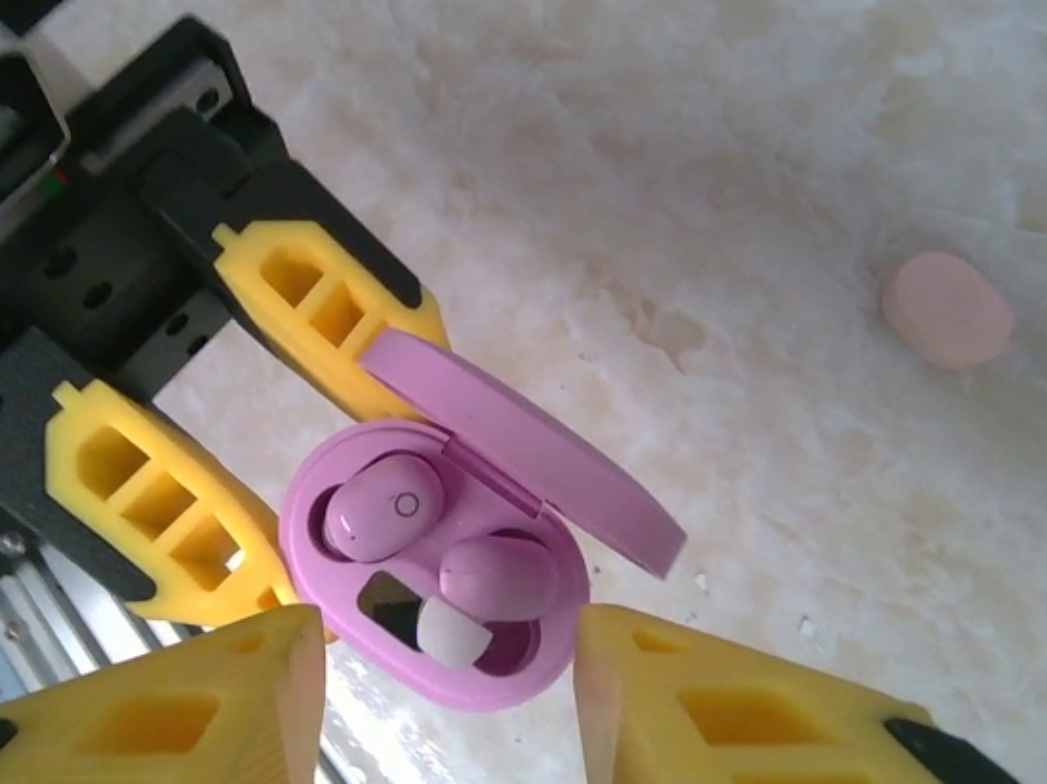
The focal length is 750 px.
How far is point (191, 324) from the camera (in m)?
0.185
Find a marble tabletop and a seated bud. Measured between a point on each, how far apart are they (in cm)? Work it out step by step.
Marble tabletop: at (750, 122), depth: about 42.0 cm
Seated bud: at (379, 507), depth: about 12.9 cm
Offset in the image plane: about 24.2 cm
Depth offset = 42.0 - 12.9 = 29.1 cm
Total distance = sqrt(offset in the image plane^2 + depth offset^2) = sqrt(24.2^2 + 29.1^2) = 37.8 cm
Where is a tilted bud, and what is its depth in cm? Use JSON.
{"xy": [503, 575], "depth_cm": 12.7}
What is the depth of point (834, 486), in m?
0.367
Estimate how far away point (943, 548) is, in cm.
35.2
